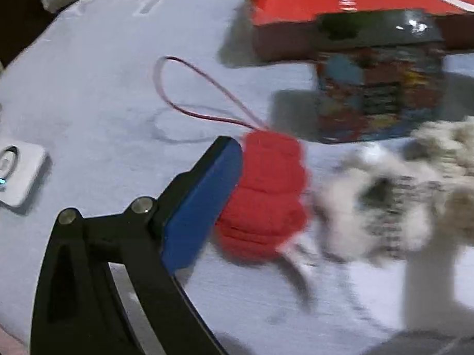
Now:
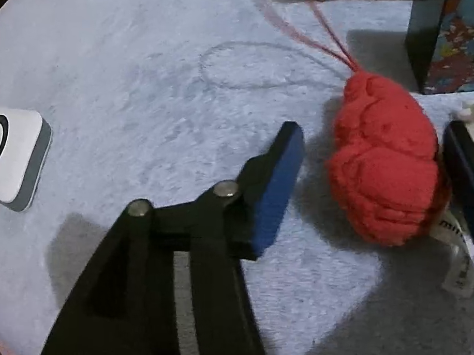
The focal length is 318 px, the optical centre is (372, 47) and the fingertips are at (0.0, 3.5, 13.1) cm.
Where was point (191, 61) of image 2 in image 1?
[156, 114]
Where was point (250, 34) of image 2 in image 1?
[200, 94]
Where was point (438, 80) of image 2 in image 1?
[335, 132]
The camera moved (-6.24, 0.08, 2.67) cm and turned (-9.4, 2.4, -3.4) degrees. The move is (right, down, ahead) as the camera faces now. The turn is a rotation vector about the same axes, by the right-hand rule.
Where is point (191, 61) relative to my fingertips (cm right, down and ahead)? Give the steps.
Match in image 1: (156, 114)
Lens distortion: too large to triangulate
Estimated depth ≈ 15.2 cm
Right of the camera ≈ -9.8 cm
Down from the camera ≈ 0.8 cm
Offset = (right, down, depth) − fingertips = (-9.8, 0.8, 15.2) − (0.0, 3.5, 13.1) = (-9.8, -2.7, 2.1) cm
If I closed now, would that point be between the fingertips? no
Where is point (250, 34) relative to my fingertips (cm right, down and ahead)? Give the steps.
Match in image 1: (200, 94)
Lens distortion: too large to triangulate
Estimated depth ≈ 17.5 cm
Right of the camera ≈ -7.1 cm
Down from the camera ≈ -0.8 cm
Offset = (right, down, depth) − fingertips = (-7.1, -0.8, 17.5) − (0.0, 3.5, 13.1) = (-7.1, -4.3, 4.4) cm
If I closed now, would that point be between the fingertips? no
